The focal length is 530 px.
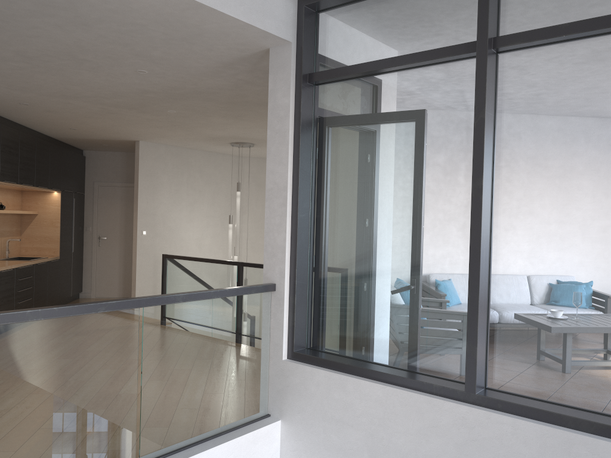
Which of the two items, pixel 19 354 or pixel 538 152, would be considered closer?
pixel 19 354

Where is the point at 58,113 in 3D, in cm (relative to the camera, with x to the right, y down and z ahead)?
(-289, -135, 619)

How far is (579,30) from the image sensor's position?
2.49m

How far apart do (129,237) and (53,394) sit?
7641 millimetres

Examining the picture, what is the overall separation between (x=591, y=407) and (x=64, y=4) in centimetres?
346

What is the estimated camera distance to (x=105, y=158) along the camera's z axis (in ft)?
31.8

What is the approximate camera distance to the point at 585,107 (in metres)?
2.53

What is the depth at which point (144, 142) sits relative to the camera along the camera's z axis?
27.1 feet

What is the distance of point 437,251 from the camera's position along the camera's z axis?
9.87 ft

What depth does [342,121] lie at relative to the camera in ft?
11.2

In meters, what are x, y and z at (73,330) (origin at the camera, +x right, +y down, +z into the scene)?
(-1.09, 0.48, 2.49)

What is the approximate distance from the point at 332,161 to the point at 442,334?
4.24 ft

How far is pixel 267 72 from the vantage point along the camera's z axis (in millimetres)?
4207

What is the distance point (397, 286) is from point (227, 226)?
6.81 meters

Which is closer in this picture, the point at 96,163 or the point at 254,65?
the point at 254,65

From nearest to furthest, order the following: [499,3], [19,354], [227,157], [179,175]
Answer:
1. [19,354]
2. [499,3]
3. [179,175]
4. [227,157]

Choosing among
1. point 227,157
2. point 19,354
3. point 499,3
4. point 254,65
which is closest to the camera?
point 19,354

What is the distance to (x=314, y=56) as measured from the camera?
141 inches

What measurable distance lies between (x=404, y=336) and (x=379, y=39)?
1.82m

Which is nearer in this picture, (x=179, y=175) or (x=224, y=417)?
(x=224, y=417)

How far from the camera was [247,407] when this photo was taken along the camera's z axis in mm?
3416

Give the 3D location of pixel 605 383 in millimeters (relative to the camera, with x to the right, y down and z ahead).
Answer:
(1403, 723, 2471)

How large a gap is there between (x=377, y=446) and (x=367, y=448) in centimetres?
8
